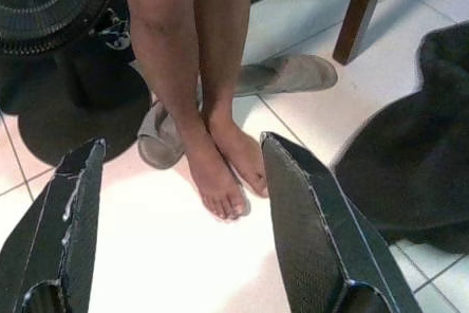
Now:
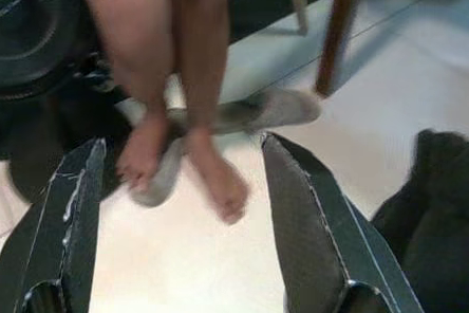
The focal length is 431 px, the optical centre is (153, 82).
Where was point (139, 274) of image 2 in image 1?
[149, 232]
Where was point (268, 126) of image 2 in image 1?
[284, 91]
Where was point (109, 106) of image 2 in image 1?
[123, 64]
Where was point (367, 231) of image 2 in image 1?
on the gripper
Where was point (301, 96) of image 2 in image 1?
[319, 62]
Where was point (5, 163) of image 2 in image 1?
[16, 118]
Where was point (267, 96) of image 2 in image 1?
[285, 61]
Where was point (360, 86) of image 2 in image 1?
[381, 53]
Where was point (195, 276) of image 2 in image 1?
[205, 236]
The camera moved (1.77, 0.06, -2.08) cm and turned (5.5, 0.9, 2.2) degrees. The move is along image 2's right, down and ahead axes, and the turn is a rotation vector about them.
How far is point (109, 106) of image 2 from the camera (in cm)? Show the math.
Same point in image 1: (123, 64)
Lens distortion: small
Corrected for the turn = (123, 64) rotated by (-5.5, -0.9, -2.2) degrees = (116, 107)
Parallax in x = 116 − 109 = 7 px, too small to triangulate
Estimated depth ≈ 106.2 cm
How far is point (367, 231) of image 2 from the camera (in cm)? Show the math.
Same point in image 1: it moves with the camera, so can't triangulate
Estimated depth ≈ 7.5 cm
